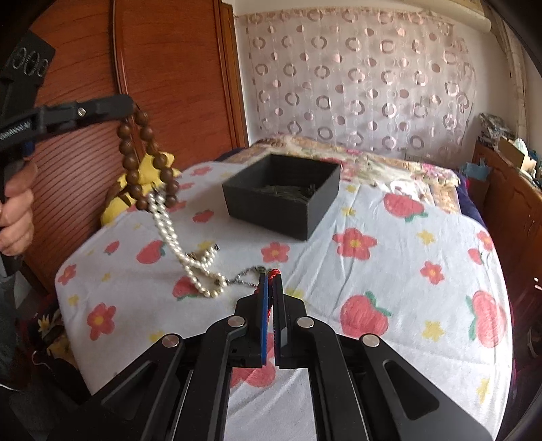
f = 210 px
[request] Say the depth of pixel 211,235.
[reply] Approx. 284mm
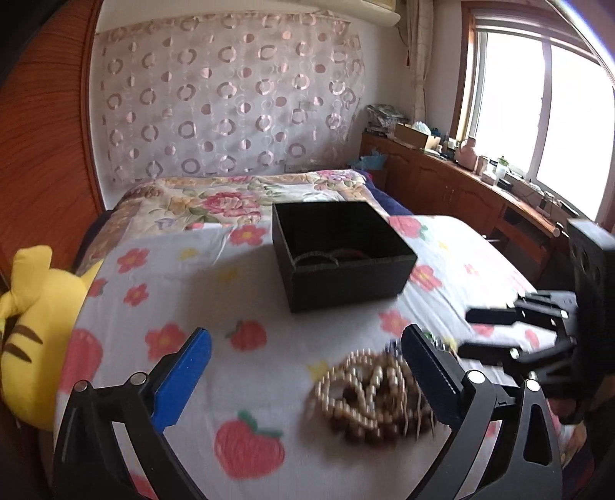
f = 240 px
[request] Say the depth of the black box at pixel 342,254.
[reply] Approx. 292mm
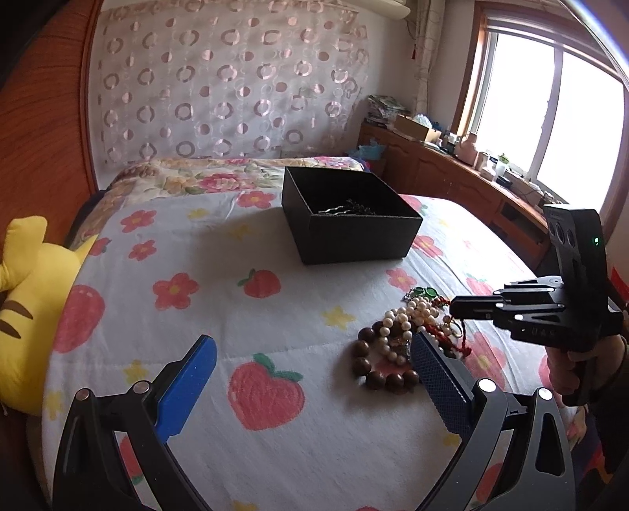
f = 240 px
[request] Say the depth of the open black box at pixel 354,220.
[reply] Approx. 216mm
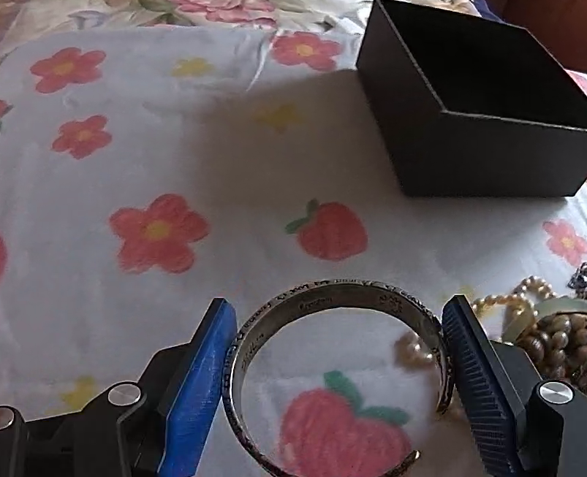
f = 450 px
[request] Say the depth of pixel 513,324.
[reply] Approx. 178mm
